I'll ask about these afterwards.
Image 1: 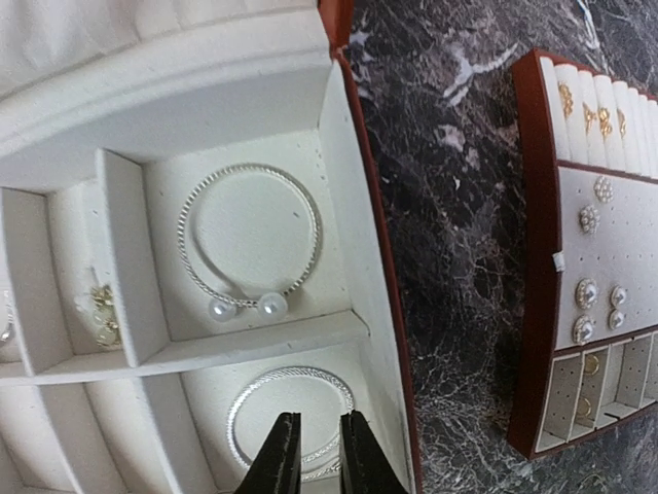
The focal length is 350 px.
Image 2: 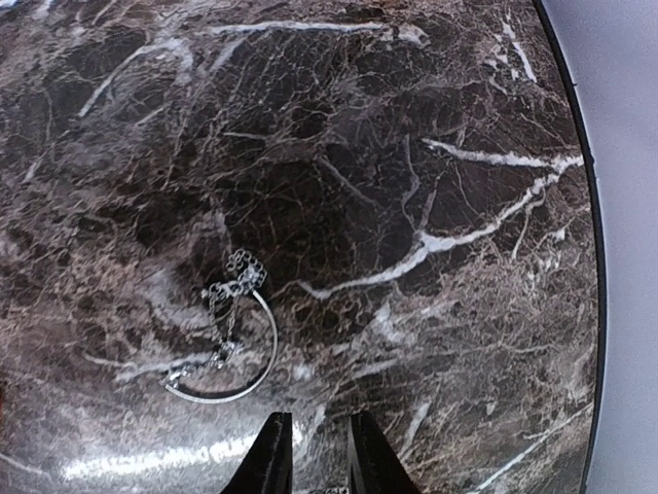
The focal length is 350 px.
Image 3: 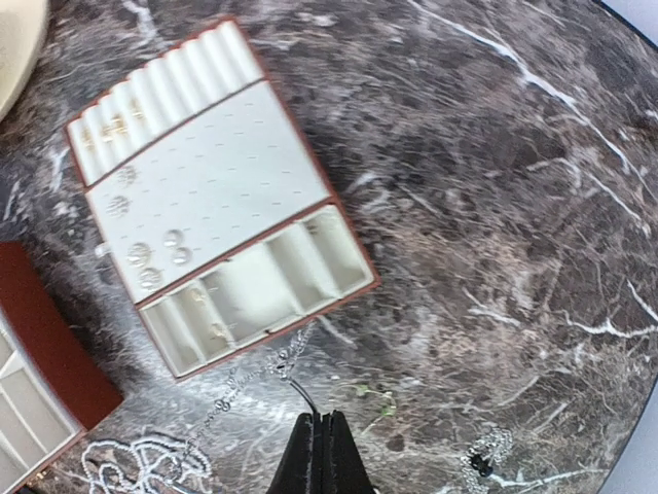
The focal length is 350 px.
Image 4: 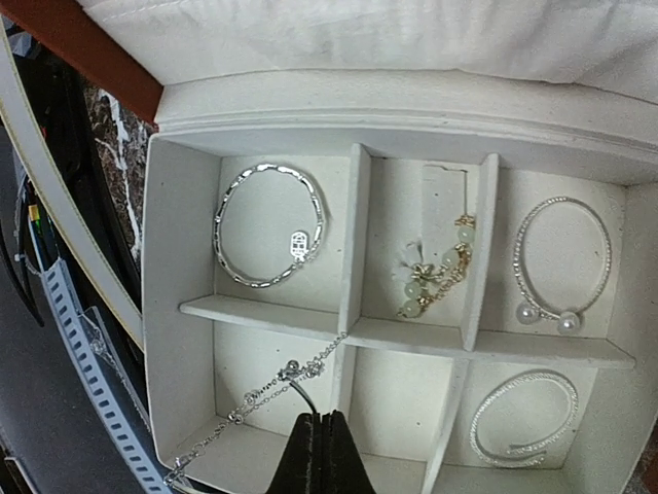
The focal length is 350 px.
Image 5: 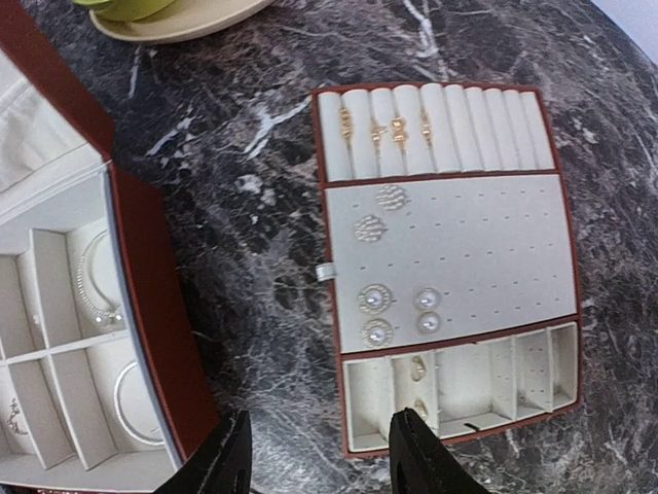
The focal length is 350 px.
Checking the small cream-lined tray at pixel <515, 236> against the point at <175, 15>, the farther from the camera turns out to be the point at <175, 15>.
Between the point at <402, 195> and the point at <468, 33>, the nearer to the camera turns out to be the point at <402, 195>.
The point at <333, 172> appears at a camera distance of 18.8 cm.
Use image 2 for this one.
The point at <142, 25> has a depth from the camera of 12.4 cm.
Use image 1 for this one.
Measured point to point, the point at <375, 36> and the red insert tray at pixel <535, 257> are 13.4 cm apart.
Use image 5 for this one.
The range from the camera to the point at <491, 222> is 18.2 cm.
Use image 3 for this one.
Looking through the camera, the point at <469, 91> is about 23.2 cm away.
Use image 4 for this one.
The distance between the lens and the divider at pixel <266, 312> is 16.8 cm.
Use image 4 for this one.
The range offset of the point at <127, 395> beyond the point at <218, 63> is 11.5 cm.
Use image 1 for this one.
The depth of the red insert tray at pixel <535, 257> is 15.2 cm.
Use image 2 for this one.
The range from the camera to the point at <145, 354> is 13.4 cm.
